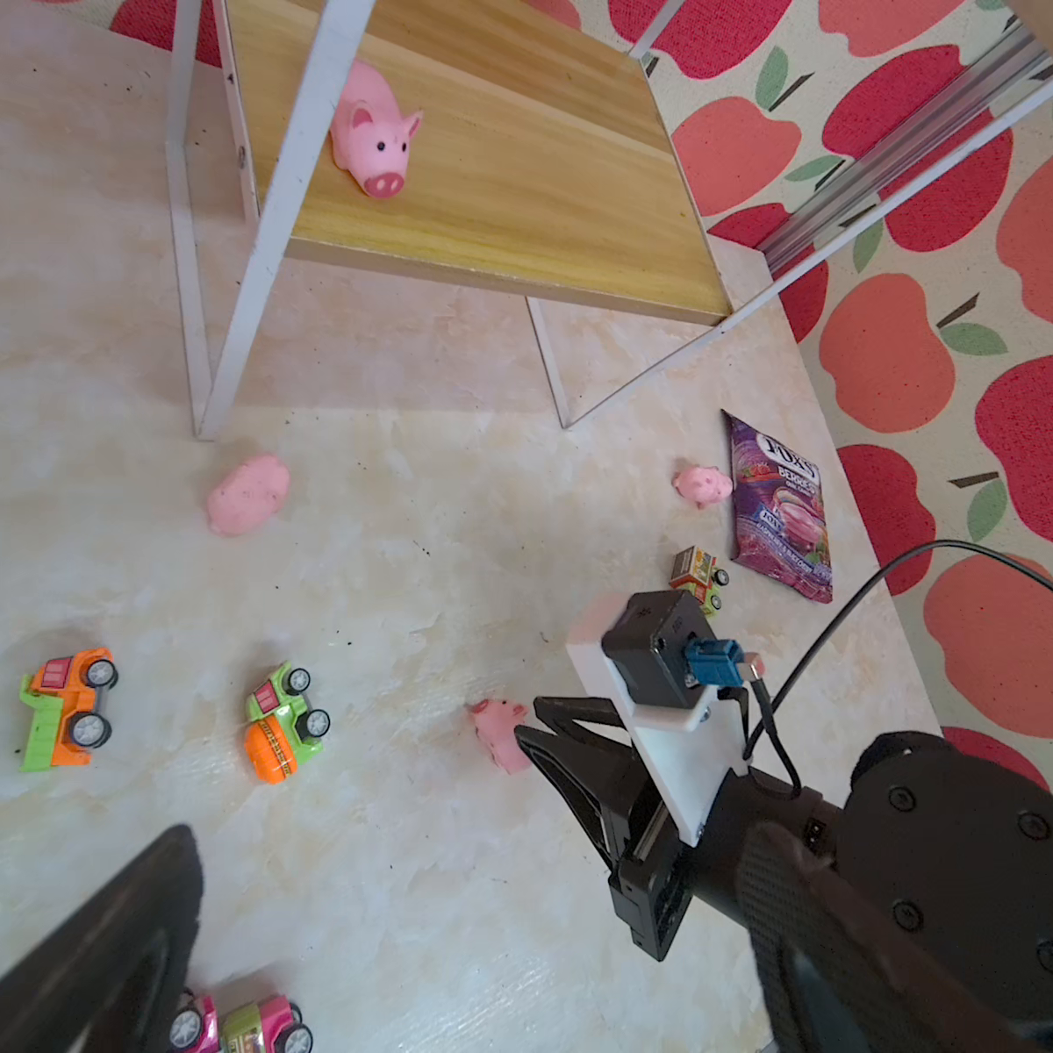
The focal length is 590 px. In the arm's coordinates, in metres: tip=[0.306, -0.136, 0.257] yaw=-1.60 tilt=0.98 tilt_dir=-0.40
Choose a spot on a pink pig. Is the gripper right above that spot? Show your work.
Pink pig: pixel (374, 133)
Spot straight below the gripper: (235, 820)
Offset right in the picture ≈ -0.010 m, after correcting for the viewing angle (in raw pixels, the point is right of the landing spot)
Offset up in the picture ≈ 0.230 m
Picture right, in the arm's axes = (cos(yaw), sin(yaw)) = (cos(-1.60), sin(-1.60)) = (-0.029, -1.000)
Picture up, in the arm's axes = (-sin(yaw), cos(yaw)) = (1.000, -0.029)
Move = offset right × picture right + offset up × picture up = -0.010 × (-0.029, -1.000) + 0.230 × (1.000, -0.029) = (0.230, 0.003) m
Goal = tip + move = (0.306, -0.136) + (0.230, 0.003) = (0.536, -0.133) m
Distance to move = √(0.230² + 0.003²) = 0.230 m
Lined up (within 0.02 m)? 0.230 ≥ 0.02, so no
